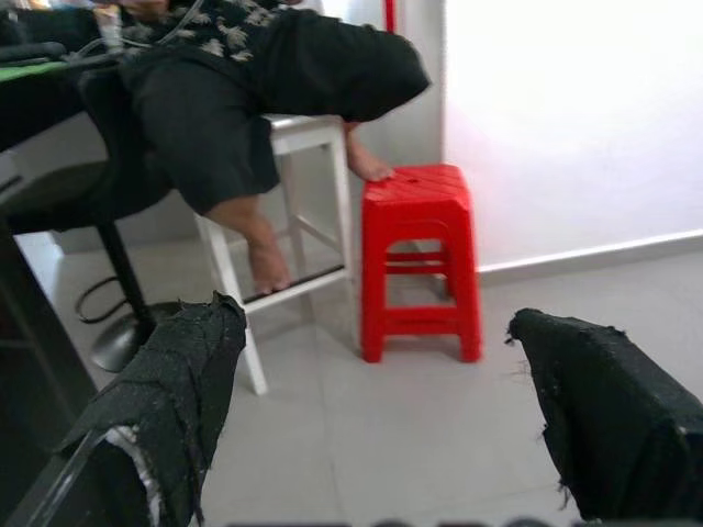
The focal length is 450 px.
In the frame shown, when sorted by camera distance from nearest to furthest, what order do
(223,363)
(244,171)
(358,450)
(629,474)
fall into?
(629,474) → (223,363) → (244,171) → (358,450)

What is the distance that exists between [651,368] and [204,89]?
0.855 m

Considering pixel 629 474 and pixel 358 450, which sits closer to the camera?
pixel 629 474

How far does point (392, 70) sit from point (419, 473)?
776mm

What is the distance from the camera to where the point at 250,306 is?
103.8cm

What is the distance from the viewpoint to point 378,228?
3.373ft

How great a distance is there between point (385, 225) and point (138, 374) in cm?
96.3

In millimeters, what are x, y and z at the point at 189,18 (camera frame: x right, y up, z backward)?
(-325, 476, -874)

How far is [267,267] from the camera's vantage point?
107.5 centimetres

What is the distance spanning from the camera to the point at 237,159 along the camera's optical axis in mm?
736

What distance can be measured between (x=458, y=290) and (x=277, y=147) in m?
0.524

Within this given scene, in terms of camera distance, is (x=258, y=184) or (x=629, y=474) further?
(x=258, y=184)

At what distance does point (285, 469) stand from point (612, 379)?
0.988 metres

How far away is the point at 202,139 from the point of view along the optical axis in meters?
0.711

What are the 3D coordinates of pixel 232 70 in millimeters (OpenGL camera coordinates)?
(-240, 371, -869)

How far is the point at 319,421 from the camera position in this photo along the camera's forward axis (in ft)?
3.456

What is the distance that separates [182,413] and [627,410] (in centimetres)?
6.9

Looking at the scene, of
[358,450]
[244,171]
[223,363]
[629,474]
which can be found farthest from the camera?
[358,450]

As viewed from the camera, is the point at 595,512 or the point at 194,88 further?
the point at 194,88

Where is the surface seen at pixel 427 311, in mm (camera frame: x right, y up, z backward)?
(176, -120, -1117)

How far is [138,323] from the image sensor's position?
4.464 ft

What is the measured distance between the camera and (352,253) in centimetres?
112.0

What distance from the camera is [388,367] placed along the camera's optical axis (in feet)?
3.892
